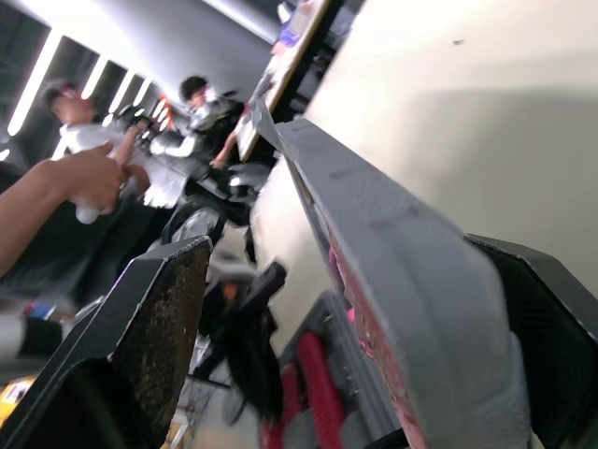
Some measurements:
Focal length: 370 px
> What's the distance from my viewpoint to the point at (353, 349)?
(A) 22.6 centimeters (B) 8.3 centimeters (C) 37.4 centimeters (D) 13.7 centimeters
A
> The point at (54, 276): how much farther than the point at (549, 290)?
(A) 88.6 centimeters (B) 130.7 centimeters
A
> Which object lies further away from the lens, the point at (17, 340) or the point at (185, 310)?
(A) the point at (17, 340) (B) the point at (185, 310)
A
> Is the point at (115, 303) or the point at (322, 427) the nearer one?
(A) the point at (115, 303) (B) the point at (322, 427)
A
> How far do you reckon the point at (185, 310) is from the point at (17, 340)?
(A) 14.2 centimeters (B) 44.7 centimeters (C) 20.8 centimeters (D) 30.5 centimeters
B
